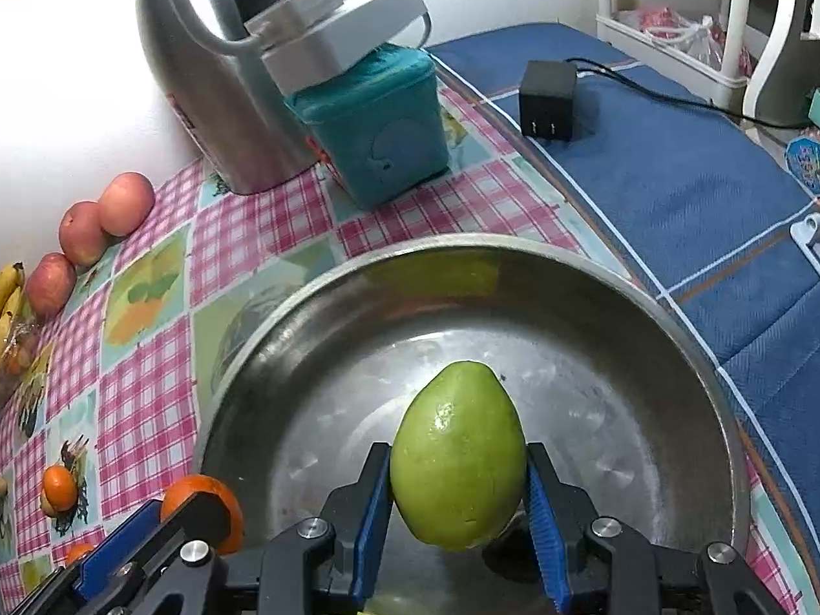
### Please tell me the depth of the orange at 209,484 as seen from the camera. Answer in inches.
5.0

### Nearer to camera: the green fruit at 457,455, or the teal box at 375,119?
green fruit

